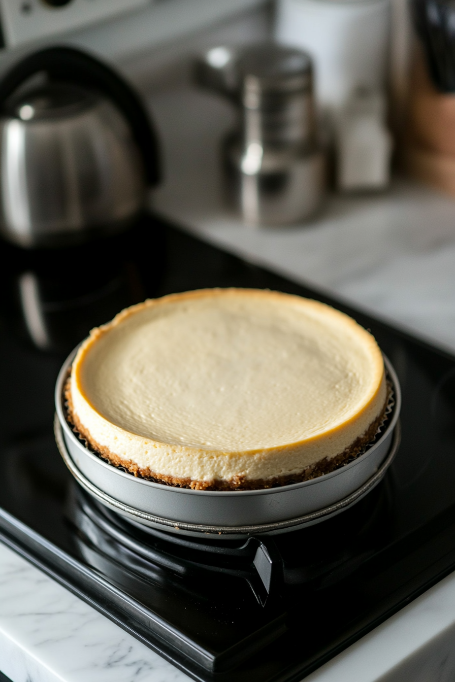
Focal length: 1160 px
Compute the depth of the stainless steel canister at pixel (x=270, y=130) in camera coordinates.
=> ~4.1 ft.
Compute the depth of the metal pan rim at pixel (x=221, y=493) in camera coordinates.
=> ~2.5 ft.
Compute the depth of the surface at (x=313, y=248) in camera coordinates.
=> ~4.1 ft.
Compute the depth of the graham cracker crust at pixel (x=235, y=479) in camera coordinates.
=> ~2.5 ft.
